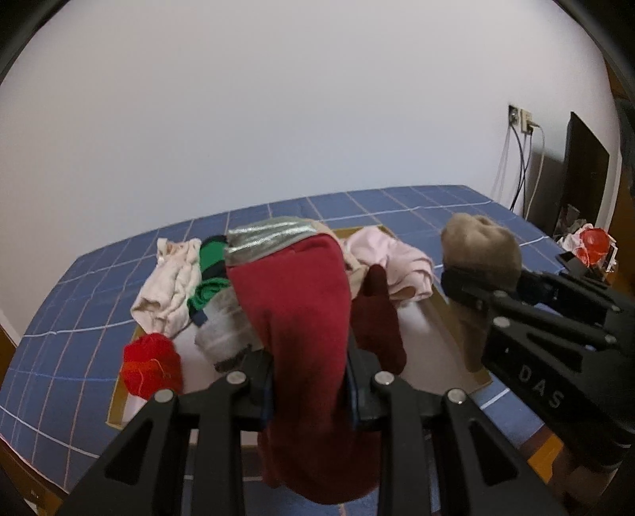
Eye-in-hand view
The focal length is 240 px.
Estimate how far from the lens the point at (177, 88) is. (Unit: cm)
29 cm

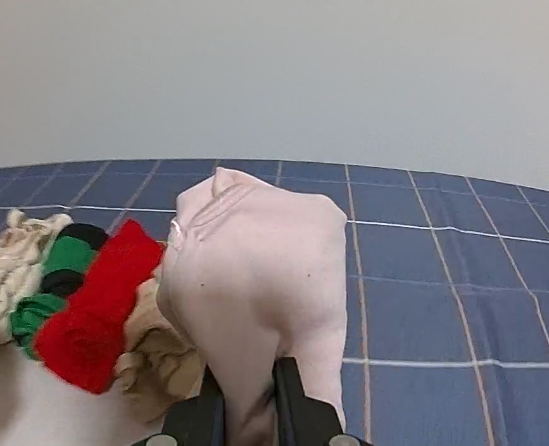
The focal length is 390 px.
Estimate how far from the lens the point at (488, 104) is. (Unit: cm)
41 cm

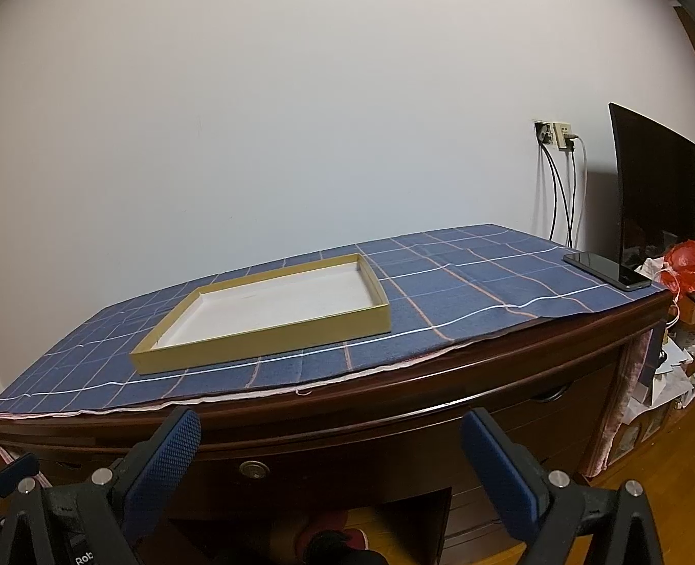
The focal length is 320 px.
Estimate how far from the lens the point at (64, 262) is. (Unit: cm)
58 cm

